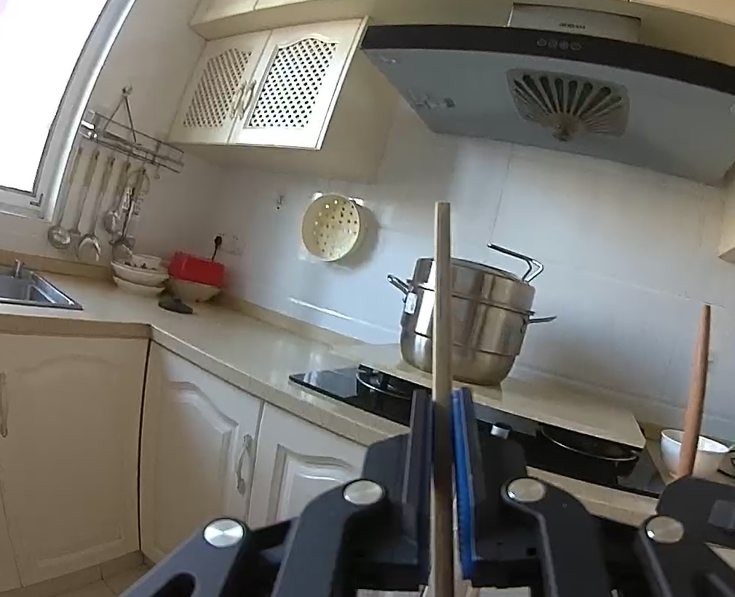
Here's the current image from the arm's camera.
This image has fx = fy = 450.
> Now determine: point (684, 172) or point (432, 146), which is farther from the camera?
point (432, 146)
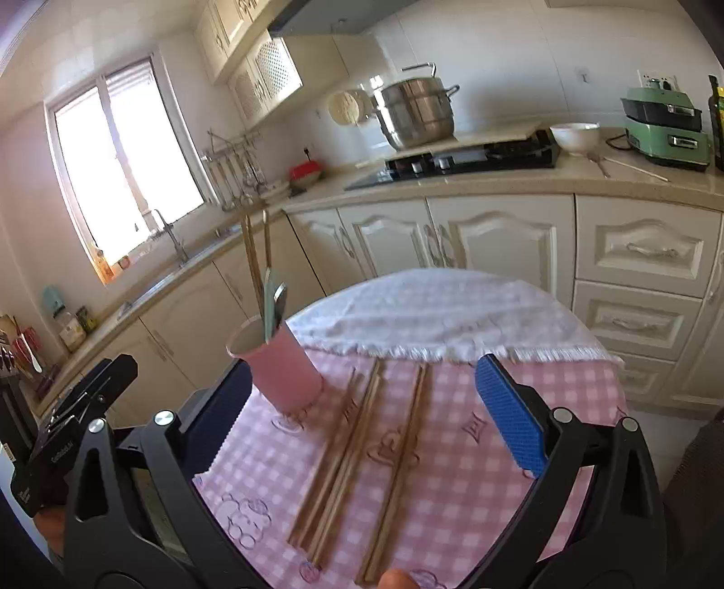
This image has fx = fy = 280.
> Now determine: point (294, 63) or point (547, 171), which is farther from the camera?
point (294, 63)
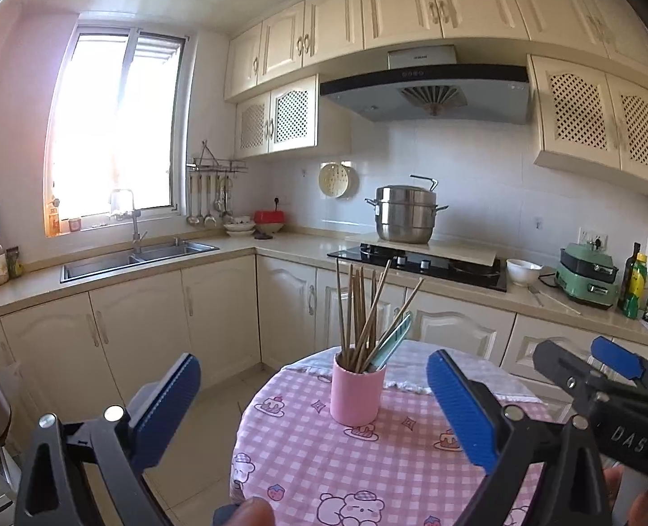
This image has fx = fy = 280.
> Now determine: point (485, 414) or point (100, 298), which is farther from the camera?
point (100, 298)
